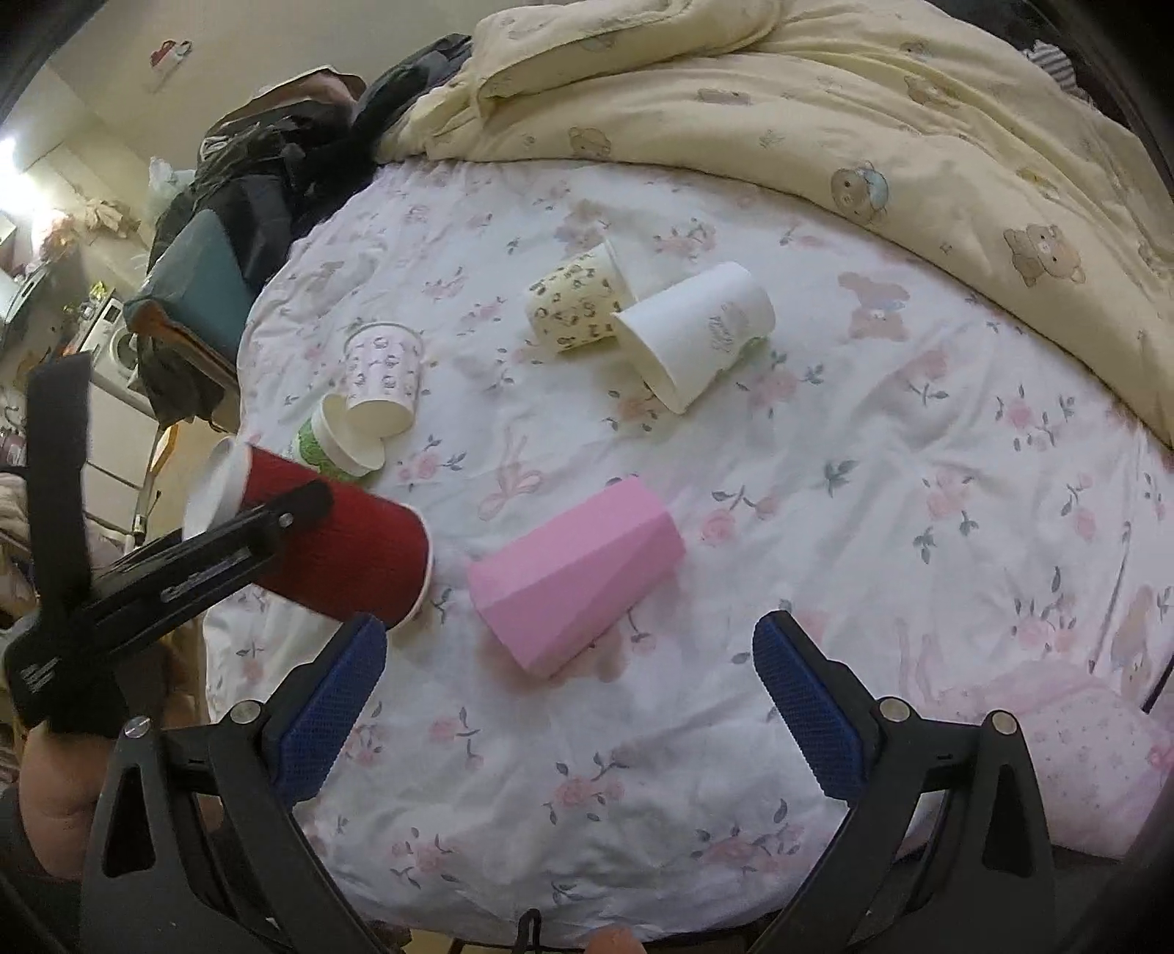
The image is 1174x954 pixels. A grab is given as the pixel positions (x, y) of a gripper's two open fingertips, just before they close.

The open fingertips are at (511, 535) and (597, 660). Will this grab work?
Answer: Yes

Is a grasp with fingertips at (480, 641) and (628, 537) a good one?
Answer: No

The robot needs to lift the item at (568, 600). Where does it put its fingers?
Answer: [[534, 517], [638, 636]]

